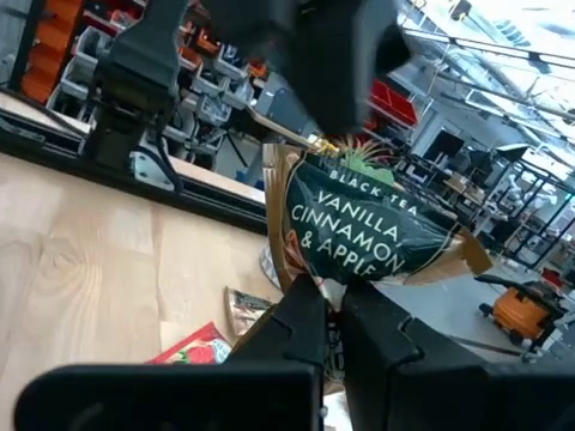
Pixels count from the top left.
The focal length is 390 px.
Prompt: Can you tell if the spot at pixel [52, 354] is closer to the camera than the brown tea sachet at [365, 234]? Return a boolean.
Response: false

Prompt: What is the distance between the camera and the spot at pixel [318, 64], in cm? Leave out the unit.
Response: 14.0

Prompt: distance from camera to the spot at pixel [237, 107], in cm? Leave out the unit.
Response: 197.0

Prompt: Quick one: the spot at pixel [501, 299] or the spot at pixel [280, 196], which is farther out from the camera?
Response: spot at pixel [501, 299]

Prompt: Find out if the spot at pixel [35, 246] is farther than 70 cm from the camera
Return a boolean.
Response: false

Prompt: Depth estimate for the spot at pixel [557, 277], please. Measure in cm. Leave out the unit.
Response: 437.4

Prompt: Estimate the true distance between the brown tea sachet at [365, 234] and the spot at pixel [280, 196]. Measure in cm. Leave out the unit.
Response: 2.4

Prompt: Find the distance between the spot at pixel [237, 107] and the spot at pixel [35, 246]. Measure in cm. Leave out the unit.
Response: 175.6

